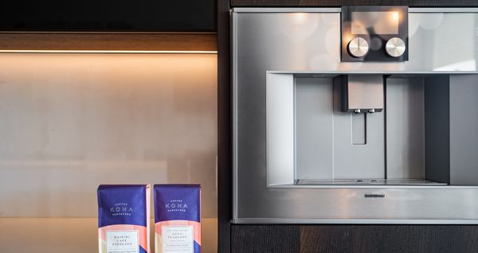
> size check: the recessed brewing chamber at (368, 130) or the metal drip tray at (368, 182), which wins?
recessed brewing chamber
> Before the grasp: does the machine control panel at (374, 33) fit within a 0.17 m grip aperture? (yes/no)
yes
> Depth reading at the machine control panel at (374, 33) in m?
1.29
